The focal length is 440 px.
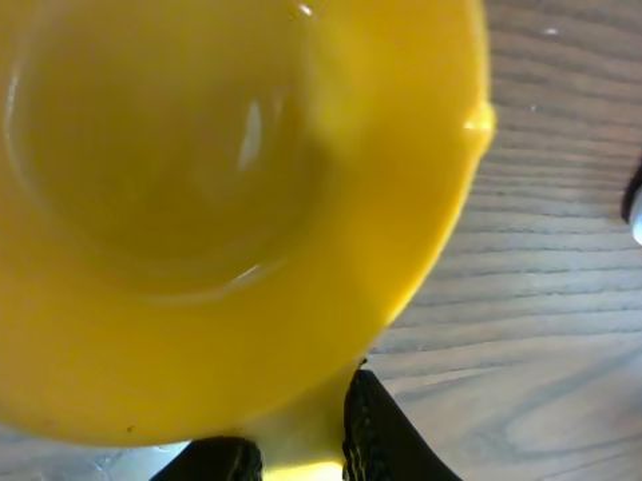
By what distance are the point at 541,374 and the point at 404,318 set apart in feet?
0.250

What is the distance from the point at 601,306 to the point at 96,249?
0.154m

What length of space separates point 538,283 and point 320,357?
0.081 meters

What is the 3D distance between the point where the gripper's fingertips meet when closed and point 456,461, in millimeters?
101

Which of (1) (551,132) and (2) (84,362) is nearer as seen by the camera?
(2) (84,362)

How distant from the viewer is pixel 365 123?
7.5cm

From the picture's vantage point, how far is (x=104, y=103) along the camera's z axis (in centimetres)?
6.4

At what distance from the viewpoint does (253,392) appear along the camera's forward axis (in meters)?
0.078

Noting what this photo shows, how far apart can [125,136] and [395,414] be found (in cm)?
6.2

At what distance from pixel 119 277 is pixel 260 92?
0.040 m

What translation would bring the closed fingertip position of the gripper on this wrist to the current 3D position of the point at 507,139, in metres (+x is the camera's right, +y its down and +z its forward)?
(0.044, -0.056, 0.001)

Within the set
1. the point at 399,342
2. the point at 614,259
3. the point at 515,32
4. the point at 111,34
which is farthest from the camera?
the point at 614,259

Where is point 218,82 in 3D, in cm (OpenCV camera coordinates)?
(-1.6, -2.5, 6.8)

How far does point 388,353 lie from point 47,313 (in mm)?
81

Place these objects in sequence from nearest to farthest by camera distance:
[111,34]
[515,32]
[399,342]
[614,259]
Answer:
[111,34], [515,32], [399,342], [614,259]

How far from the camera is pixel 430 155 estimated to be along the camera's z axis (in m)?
0.078

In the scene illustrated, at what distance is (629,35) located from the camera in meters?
0.094

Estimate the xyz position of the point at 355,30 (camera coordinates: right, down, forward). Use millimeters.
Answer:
(5, -33, 68)

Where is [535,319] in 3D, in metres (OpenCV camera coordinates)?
(0.067, 0.025, 0.136)

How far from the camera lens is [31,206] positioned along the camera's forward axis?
6.5cm

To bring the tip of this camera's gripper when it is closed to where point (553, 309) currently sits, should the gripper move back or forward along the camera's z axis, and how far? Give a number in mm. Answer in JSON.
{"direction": "forward", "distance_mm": 42}

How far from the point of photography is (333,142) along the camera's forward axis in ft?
0.249

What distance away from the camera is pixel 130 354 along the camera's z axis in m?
0.074

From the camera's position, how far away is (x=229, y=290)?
8.1 centimetres

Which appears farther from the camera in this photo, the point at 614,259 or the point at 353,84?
the point at 614,259

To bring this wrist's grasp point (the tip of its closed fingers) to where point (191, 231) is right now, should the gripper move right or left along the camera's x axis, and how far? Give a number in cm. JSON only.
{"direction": "left", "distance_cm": 2.0}
